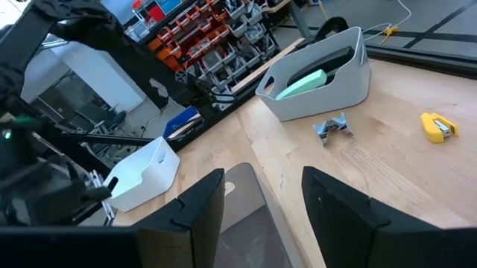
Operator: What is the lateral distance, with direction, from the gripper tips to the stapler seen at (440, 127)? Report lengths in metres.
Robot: right 0.219 metres
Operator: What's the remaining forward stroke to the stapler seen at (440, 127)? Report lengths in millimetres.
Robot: 165 millimetres
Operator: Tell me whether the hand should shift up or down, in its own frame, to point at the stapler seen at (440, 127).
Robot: down
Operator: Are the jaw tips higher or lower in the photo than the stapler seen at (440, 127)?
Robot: lower
